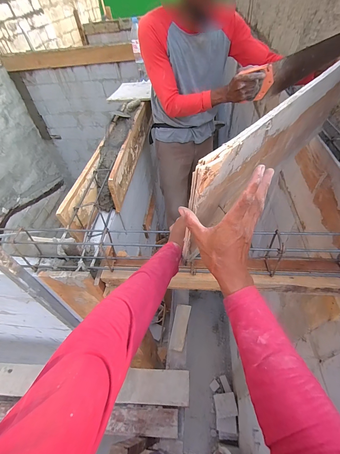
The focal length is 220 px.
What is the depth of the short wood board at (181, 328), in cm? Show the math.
Edge pixels: (184, 304), (175, 351)
True size ≈ 30.4 cm
Size in the image = √((184 − 175)² + (351 − 304)²) = 48 px
Depth = focal length × true size / size in the image = 220 × 30.4 / 48 = 139.3 cm
